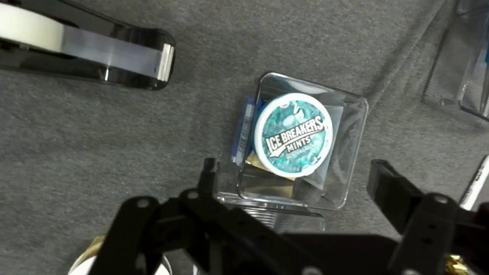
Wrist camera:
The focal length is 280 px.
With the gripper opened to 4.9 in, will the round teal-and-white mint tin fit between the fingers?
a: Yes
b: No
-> a
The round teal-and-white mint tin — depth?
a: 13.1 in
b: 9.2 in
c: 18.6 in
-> b
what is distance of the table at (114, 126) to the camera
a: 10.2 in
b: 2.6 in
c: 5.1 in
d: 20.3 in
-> a
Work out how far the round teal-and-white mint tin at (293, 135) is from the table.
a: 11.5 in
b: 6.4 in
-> b
